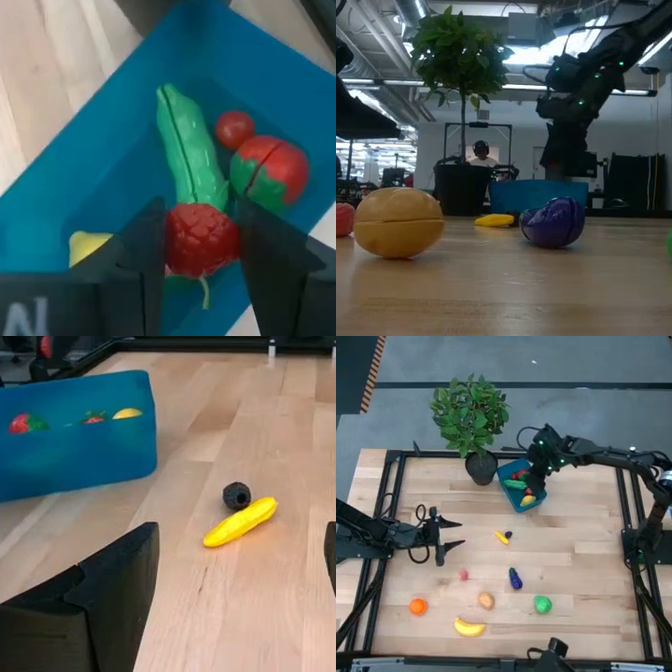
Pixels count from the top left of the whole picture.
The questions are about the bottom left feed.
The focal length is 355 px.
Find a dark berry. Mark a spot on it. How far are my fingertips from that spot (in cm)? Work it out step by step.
Where the fingertips would meet: at (237, 540), depth ~ 11.0 cm
Dark berry: at (236, 493), depth ~ 27.7 cm
Ahead = object depth - fingertip depth = 27.7 - 11.0 = 16.7 cm
Right of the fingertips ~ 1.4 cm
Down from the fingertips ~ -0.8 cm
Straight-line distance = sqrt(ahead**2 + right**2 + down**2) = sqrt(16.7**2 + 1.4**2 + (-0.8)**2) = 16.8 cm
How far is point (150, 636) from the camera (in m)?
0.205
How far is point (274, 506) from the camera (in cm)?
27.1
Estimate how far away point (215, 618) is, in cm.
21.2
